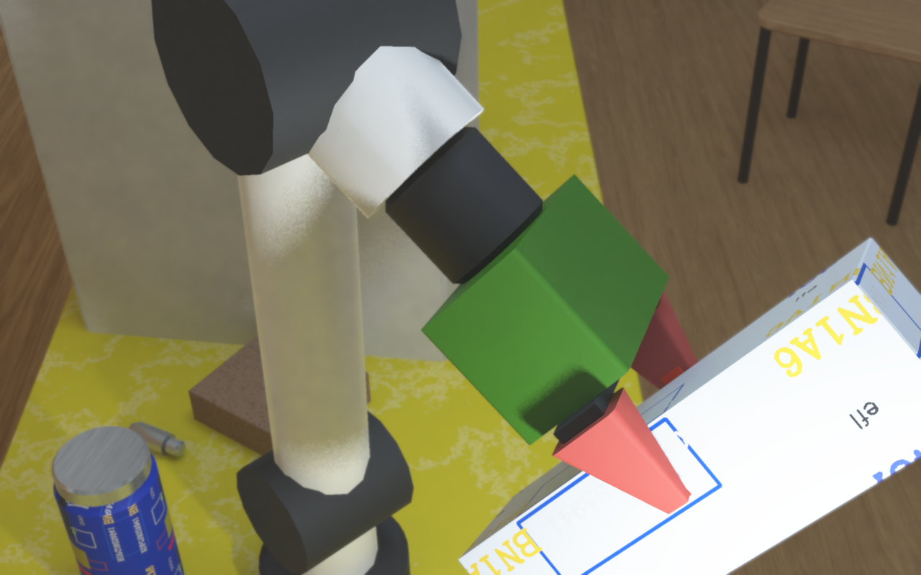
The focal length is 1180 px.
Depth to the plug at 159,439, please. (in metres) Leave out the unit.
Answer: 0.995
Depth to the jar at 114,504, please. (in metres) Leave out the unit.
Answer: 0.792
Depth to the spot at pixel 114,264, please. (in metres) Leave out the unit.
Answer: 1.078
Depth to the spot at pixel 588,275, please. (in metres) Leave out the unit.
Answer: 0.462
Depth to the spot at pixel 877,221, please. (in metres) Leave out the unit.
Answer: 2.887
